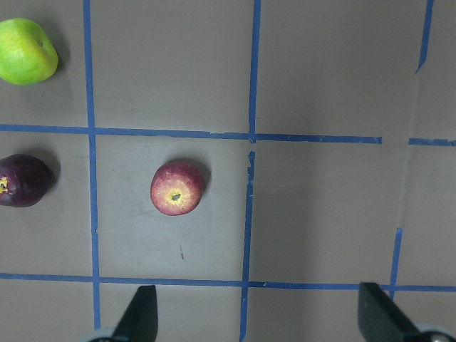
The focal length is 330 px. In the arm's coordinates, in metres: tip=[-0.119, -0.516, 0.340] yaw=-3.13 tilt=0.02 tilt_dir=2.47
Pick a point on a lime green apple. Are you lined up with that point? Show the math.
Lime green apple: at (27, 50)
Where the gripper would land: (236, 181)
Gap right in the image ≈ -0.258 m
Gap up in the image ≈ 0.182 m
Image right, in the arm's axes = (cos(yaw), sin(yaw)) = (cos(-3.13), sin(-3.13)) = (-1.000, -0.012)
Image up, in the arm's axes = (-sin(yaw), cos(yaw)) = (0.012, -1.000)
Move = gap right * image right + gap up * image up = -0.258 * (-1.000, -0.012) + 0.182 * (0.012, -1.000) = (0.260, -0.179) m
Goal = tip + move = (-0.119, -0.516) + (0.260, -0.179) = (0.141, -0.695) m
Distance to move = sqrt(0.260^2 + (-0.179)^2) = 0.316 m
Lined up (within 0.02 m)? 0.316 >= 0.02, so no
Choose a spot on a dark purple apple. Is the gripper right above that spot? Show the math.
Dark purple apple: at (23, 179)
Where the gripper would land: (236, 181)
Gap right in the image ≈ -0.286 m
Gap up in the image ≈ 0.018 m
Image right, in the arm's axes = (cos(yaw), sin(yaw)) = (cos(-3.13), sin(-3.13)) = (-1.000, -0.012)
Image up, in the arm's axes = (-sin(yaw), cos(yaw)) = (0.012, -1.000)
Move = gap right * image right + gap up * image up = -0.286 * (-1.000, -0.012) + 0.018 * (0.012, -1.000) = (0.286, -0.015) m
Goal = tip + move = (-0.119, -0.516) + (0.286, -0.015) = (0.167, -0.531) m
Distance to move = sqrt(0.286^2 + (-0.015)^2) = 0.286 m
Lined up (within 0.02 m)? 0.286 >= 0.02, so no
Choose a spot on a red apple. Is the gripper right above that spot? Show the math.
Red apple: at (177, 188)
Where the gripper would land: (236, 181)
Gap right in the image ≈ -0.081 m
Gap up in the image ≈ 0.002 m
Image right, in the arm's axes = (cos(yaw), sin(yaw)) = (cos(-3.13), sin(-3.13)) = (-1.000, -0.012)
Image up, in the arm's axes = (-sin(yaw), cos(yaw)) = (0.012, -1.000)
Move = gap right * image right + gap up * image up = -0.081 * (-1.000, -0.012) + 0.002 * (0.012, -1.000) = (0.081, -0.001) m
Goal = tip + move = (-0.119, -0.516) + (0.081, -0.001) = (-0.038, -0.517) m
Distance to move = sqrt(0.081^2 + (-0.001)^2) = 0.081 m
Lined up (within 0.02 m)? 0.081 >= 0.02, so no
